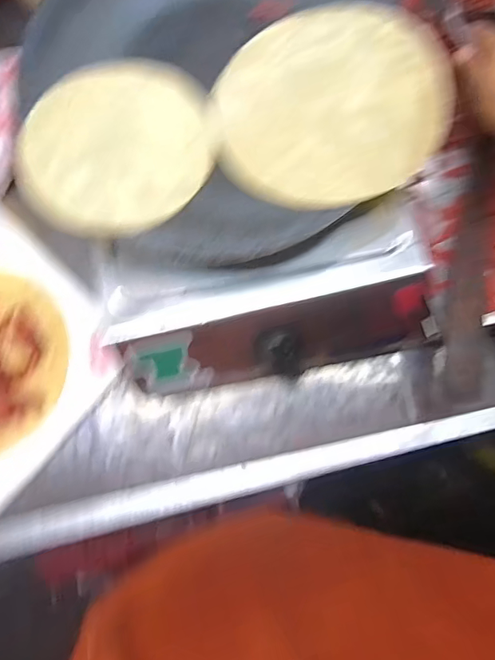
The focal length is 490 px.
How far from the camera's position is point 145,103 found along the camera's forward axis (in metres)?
0.394

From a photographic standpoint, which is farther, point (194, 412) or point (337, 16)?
point (194, 412)

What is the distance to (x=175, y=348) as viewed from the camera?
16.77 inches

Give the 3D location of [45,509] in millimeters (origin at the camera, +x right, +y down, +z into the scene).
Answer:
(-192, 168, 502)

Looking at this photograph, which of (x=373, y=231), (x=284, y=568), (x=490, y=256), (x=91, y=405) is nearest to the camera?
(x=284, y=568)

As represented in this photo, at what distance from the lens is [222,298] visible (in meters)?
0.408

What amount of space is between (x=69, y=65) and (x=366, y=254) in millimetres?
310

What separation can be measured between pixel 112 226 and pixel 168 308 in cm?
8.1

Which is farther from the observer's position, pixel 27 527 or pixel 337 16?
pixel 27 527

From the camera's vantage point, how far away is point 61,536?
19.35 inches

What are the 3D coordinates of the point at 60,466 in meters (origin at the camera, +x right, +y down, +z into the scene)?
(-0.184, 0.131, 0.511)

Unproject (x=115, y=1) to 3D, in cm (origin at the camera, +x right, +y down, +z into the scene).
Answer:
(-11.6, -29.0, 39.7)

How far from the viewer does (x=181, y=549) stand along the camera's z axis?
0.498 meters

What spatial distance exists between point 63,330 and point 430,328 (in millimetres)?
374

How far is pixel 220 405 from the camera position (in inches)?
19.91

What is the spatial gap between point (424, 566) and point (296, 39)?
16.44 inches

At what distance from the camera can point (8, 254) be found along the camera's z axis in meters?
0.546

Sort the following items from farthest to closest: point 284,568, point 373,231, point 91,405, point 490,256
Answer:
1. point 91,405
2. point 490,256
3. point 373,231
4. point 284,568

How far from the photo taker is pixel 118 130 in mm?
388

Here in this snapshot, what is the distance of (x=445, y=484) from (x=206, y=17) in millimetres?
1303

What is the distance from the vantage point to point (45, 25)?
39.2cm

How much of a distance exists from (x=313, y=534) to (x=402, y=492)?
1093 millimetres
